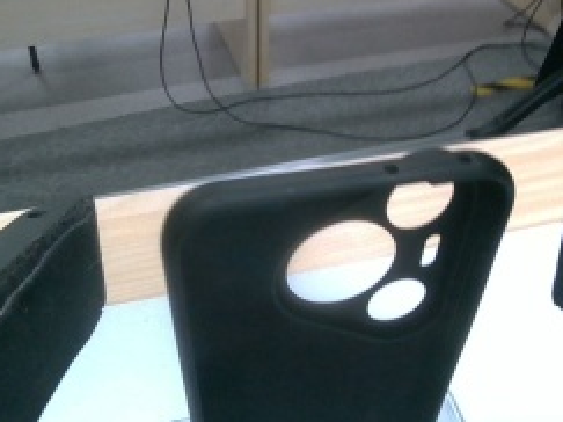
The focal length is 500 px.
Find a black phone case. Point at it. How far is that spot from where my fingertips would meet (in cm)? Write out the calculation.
Where the fingertips would meet: at (321, 215), depth ≈ 11.4 cm
Black phone case: at (316, 381), depth ≈ 14.0 cm
Ahead = object depth − fingertip depth = 14.0 − 11.4 = 2.6 cm
Right of the fingertips ≈ 0.1 cm
Down from the fingertips ≈ 4.8 cm
Distance = √(ahead² + right² + down²) = √(2.6² + 0.1² + 4.8²) = 5.5 cm
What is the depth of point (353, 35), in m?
1.879
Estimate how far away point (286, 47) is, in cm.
180.5
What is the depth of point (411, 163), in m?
0.106
